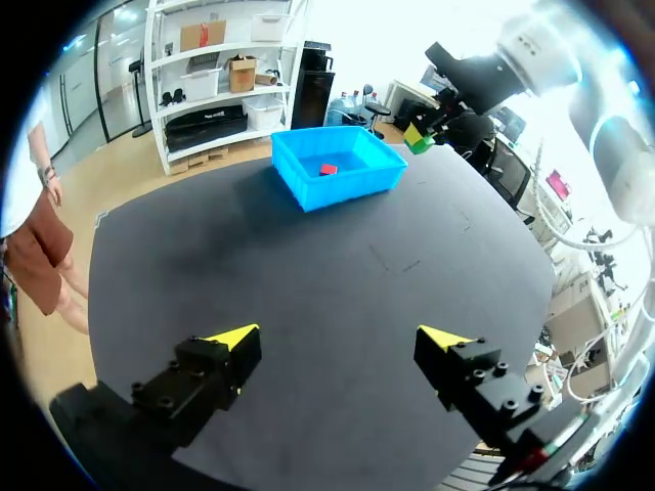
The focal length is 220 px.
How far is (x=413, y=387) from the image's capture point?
22.7cm

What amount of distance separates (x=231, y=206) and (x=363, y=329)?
285mm

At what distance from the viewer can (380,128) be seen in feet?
7.840

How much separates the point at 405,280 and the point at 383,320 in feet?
0.256

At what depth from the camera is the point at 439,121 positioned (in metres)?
0.210

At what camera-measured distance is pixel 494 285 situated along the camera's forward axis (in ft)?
1.178

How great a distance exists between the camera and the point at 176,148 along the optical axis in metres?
1.210

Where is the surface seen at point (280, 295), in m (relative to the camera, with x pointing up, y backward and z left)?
(-0.057, -0.266, 0.072)

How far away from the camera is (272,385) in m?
0.200

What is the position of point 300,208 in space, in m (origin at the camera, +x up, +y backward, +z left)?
(0.072, -0.357, 0.063)

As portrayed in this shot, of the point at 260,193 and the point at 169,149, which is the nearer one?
the point at 260,193

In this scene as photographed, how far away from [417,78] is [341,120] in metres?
1.437

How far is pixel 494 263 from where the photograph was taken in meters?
0.399

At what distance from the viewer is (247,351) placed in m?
0.088

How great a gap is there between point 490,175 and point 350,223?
1.783 m

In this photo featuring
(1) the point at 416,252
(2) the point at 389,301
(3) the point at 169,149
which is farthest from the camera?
(3) the point at 169,149

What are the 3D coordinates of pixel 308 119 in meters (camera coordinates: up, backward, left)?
(1.270, -1.797, 0.278)

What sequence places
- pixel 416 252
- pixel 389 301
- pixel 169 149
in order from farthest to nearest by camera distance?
pixel 169 149 > pixel 416 252 > pixel 389 301

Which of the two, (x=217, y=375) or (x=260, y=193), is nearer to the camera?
(x=217, y=375)

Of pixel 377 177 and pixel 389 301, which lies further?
pixel 377 177

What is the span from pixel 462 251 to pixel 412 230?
12.1cm

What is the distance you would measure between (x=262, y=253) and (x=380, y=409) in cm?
26.1

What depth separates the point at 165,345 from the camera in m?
0.185
